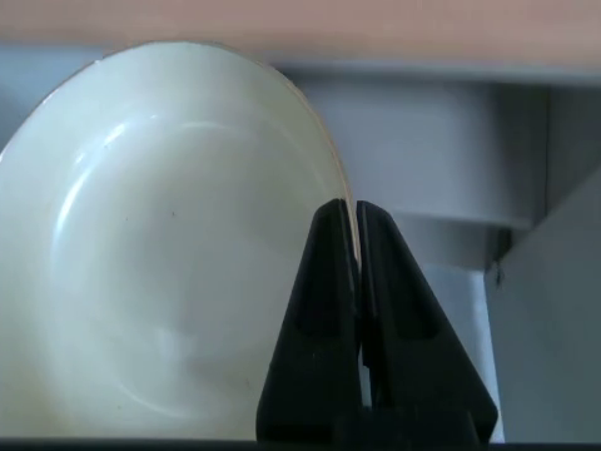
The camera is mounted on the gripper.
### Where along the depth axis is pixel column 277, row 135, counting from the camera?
154 millimeters

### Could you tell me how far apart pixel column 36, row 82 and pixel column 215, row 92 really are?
298 millimeters

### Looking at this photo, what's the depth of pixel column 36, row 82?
368 millimeters

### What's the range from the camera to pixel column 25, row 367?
159 millimeters

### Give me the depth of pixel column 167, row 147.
173 millimeters

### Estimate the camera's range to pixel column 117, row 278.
176 millimeters

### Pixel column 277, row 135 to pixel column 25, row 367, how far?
129 millimeters

